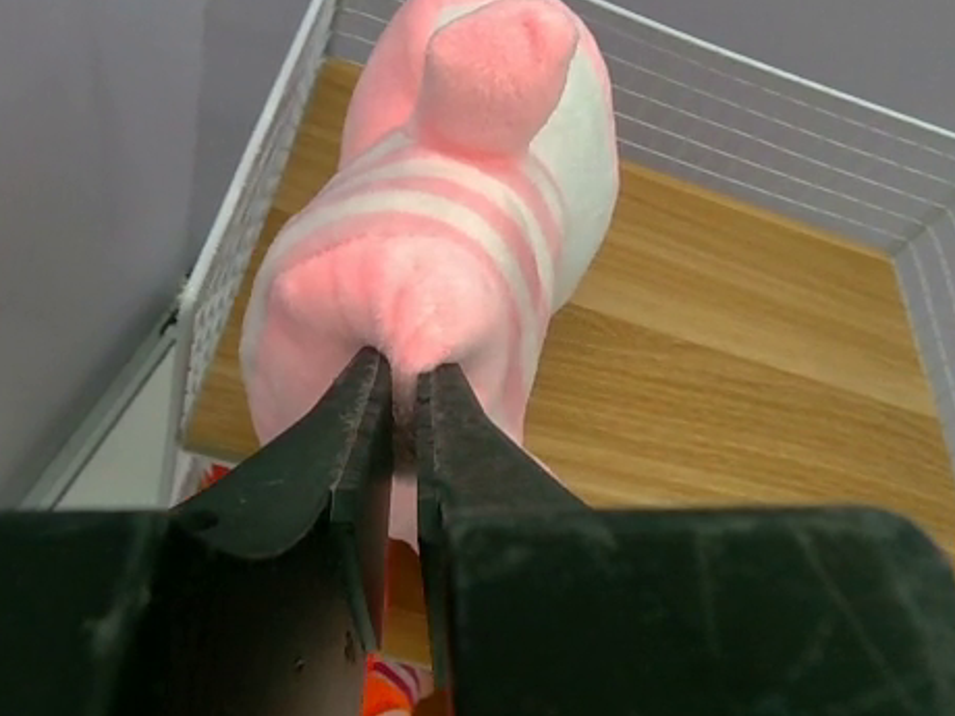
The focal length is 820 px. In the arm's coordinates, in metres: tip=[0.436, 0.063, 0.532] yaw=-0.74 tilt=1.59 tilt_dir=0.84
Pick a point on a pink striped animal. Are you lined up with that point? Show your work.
Pink striped animal: pixel (459, 223)
Spot straight below the gripper: (407, 363)
Offset right in the image: about 0.004 m
Offset up in the image: about 0.019 m
Image right, in the arm's axes = (cos(yaw), sin(yaw)) = (cos(-0.74), sin(-0.74)) = (0.738, -0.674)
Image up, in the arm's axes = (-sin(yaw), cos(yaw)) = (0.674, 0.738)
Move = offset right * image right + offset up * image up = 0.004 * (0.738, -0.674) + 0.019 * (0.674, 0.738) = (0.016, 0.011) m
Target = tip + move = (0.436, 0.063) + (0.016, 0.011) = (0.452, 0.074) m
Length of the move = sqrt(0.016^2 + 0.011^2) = 0.019 m
Lined up (within 0.02 m)? 0.019 < 0.02, so yes
